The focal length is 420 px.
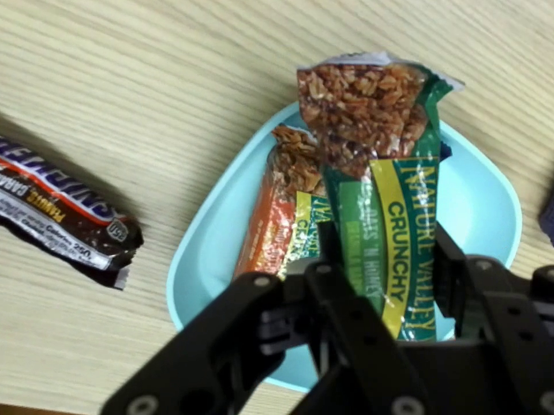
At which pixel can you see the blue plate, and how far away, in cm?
(480, 201), 25.5 cm

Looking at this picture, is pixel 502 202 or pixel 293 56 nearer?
pixel 293 56

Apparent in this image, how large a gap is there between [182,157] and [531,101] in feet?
0.665

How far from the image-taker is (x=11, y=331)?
261 mm

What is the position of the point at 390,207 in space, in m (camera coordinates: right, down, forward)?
(0.038, 0.000, 0.137)

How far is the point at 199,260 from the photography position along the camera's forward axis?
253mm

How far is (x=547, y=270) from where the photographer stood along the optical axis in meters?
0.119

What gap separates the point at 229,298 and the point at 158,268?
15.5 centimetres

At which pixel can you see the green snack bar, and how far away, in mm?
[374, 184], 135 mm

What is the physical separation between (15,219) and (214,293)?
113mm

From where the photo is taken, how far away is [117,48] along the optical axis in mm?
199

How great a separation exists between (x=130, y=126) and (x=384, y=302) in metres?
0.150

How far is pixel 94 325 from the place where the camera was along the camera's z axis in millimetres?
267

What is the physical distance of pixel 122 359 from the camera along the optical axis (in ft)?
0.927

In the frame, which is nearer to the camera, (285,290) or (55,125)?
(285,290)

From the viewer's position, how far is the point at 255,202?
0.752ft

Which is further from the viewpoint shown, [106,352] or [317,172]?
[106,352]

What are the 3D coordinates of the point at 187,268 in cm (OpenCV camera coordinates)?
(-5.0, 3.5, 24.2)

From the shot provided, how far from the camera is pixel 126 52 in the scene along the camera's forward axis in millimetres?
200
